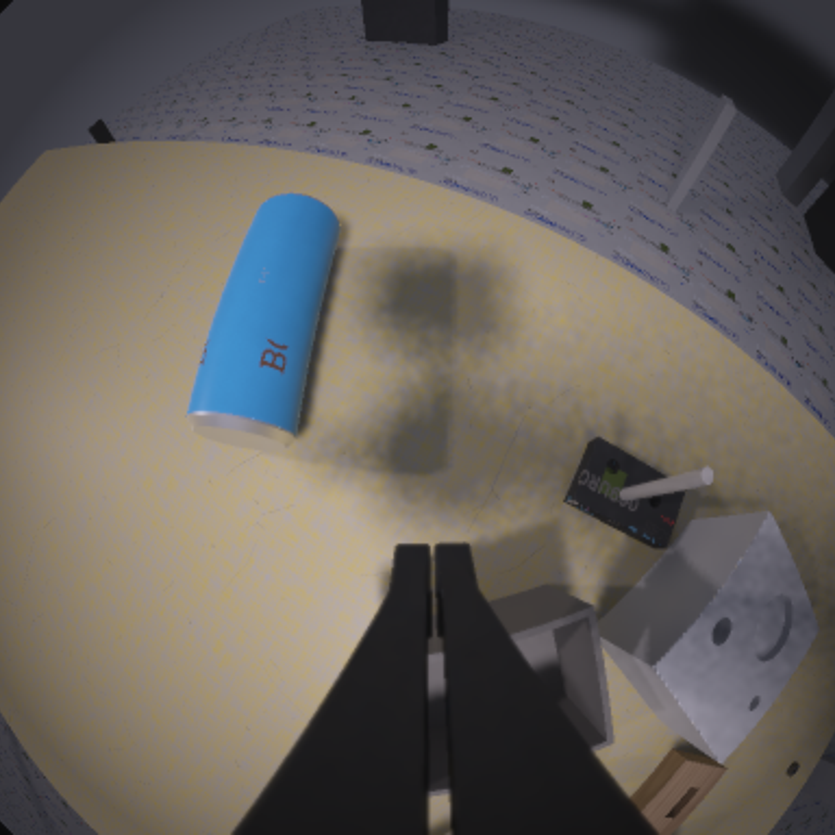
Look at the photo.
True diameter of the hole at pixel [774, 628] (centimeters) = 3.2
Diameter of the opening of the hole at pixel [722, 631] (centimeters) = 1.2
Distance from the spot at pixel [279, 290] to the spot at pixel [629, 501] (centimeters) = 19.0
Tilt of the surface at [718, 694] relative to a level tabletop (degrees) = 0
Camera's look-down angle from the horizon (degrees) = 73
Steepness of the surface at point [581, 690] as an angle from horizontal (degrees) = 90
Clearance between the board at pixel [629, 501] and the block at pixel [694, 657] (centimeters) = 0.7
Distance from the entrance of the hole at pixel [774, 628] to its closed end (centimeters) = 0.5
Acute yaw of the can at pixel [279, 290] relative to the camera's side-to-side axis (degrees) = 86
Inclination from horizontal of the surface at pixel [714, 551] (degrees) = 90
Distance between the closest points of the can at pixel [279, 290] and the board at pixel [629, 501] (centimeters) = 12.8
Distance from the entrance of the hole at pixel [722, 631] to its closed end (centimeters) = 1.0
